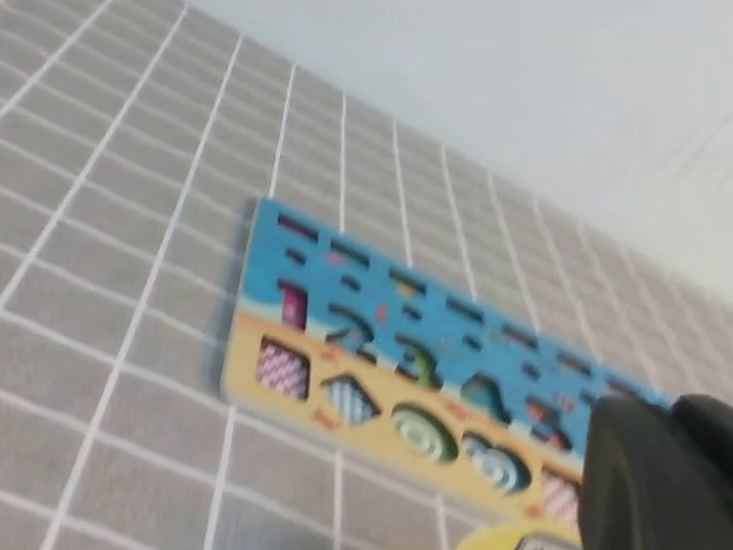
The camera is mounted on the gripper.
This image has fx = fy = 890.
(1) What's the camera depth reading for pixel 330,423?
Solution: 35.8 cm.
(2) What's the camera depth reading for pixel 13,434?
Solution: 27.3 cm.
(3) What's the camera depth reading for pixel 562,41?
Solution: 70.1 cm.
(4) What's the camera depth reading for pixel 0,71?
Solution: 45.8 cm.
